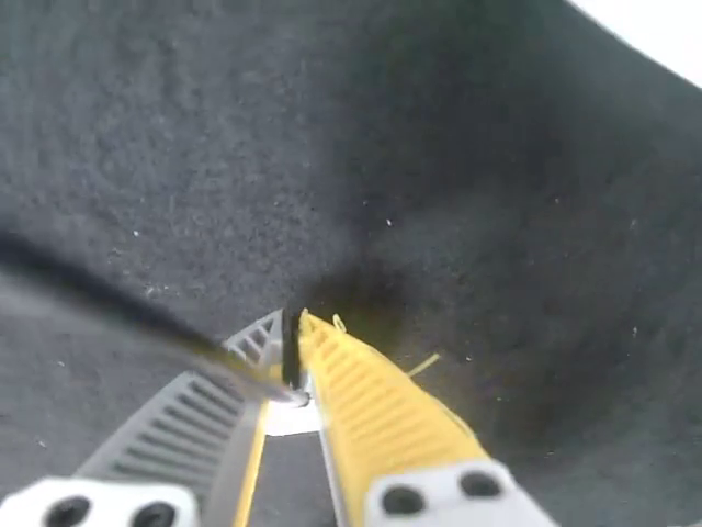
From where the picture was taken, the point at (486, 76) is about 11 cm away.
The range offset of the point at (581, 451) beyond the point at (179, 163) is 10 cm.
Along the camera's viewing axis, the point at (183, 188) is 12 cm out.
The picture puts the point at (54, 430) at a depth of 19 cm.
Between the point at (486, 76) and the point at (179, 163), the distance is 7 cm.
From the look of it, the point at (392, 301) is 15 cm from the camera.
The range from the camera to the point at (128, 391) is 17 cm.
